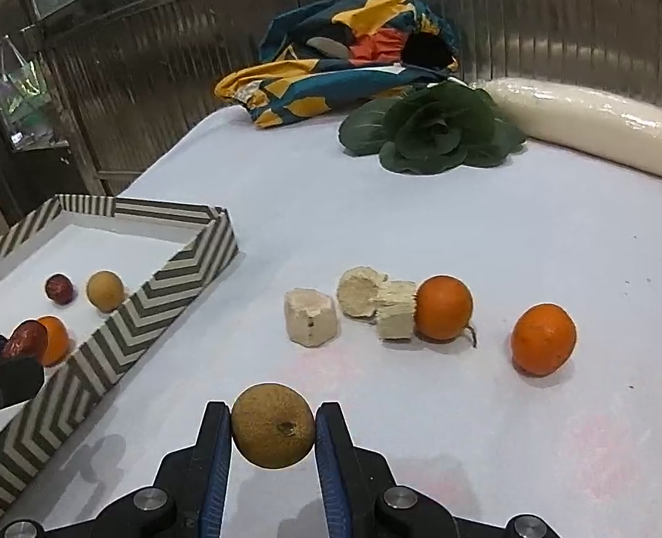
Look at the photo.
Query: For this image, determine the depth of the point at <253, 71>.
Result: about 0.504 m
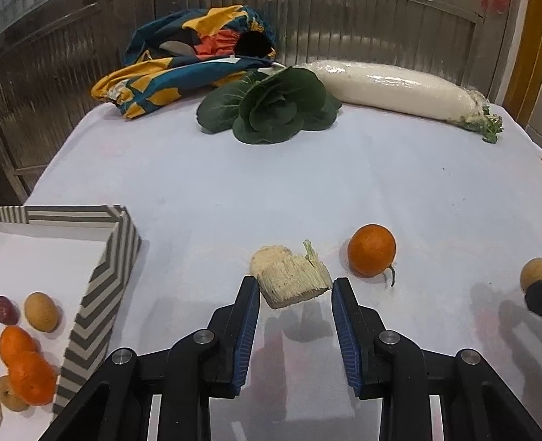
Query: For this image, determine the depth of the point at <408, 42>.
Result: about 0.446 m
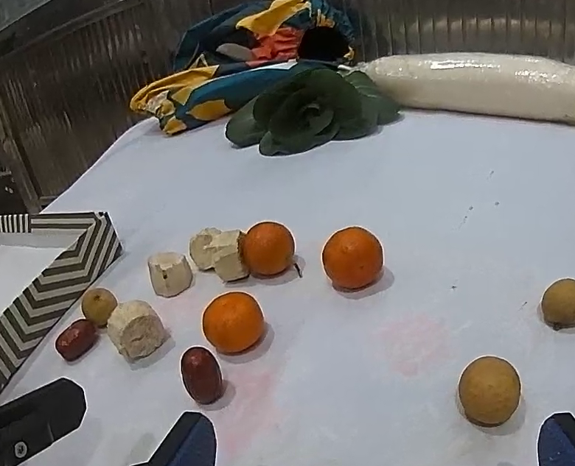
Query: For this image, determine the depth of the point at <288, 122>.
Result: about 0.462 m
